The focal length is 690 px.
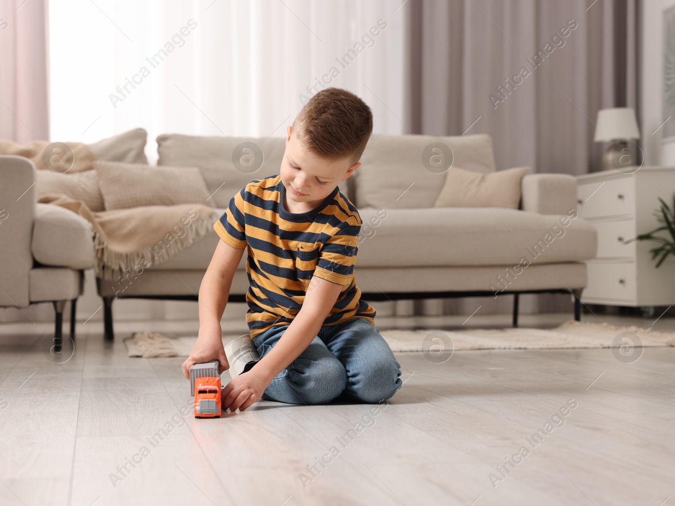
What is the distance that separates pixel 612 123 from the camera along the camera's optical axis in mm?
3768

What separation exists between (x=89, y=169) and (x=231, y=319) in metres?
1.04

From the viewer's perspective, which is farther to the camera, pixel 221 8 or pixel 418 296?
pixel 221 8

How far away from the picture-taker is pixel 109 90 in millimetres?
3539

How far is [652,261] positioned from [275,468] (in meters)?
3.05

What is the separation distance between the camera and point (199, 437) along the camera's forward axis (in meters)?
0.97

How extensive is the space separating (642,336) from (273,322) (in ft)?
4.93

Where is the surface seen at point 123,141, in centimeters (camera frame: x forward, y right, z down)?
(305, -94, -49)

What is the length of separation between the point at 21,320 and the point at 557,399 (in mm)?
2872

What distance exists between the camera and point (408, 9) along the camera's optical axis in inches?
153

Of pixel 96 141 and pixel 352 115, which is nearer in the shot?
pixel 352 115

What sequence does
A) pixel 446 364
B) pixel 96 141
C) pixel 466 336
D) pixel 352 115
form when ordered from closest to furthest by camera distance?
pixel 352 115 < pixel 446 364 < pixel 466 336 < pixel 96 141

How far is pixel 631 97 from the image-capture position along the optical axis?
410cm

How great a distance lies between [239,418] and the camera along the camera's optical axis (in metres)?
1.11

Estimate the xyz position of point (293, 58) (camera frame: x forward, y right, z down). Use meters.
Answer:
(3.77, -0.24, -1.06)

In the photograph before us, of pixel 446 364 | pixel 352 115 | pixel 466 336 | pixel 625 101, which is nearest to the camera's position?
pixel 352 115

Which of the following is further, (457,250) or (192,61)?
(192,61)

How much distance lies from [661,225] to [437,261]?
4.88 feet

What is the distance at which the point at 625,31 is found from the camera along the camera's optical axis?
4174 millimetres

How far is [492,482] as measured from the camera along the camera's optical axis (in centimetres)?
76

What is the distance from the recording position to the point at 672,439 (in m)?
0.95

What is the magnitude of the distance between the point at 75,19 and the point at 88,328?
64.6 inches

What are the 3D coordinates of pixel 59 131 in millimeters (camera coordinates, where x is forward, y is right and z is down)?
(3476, -1394, -609)
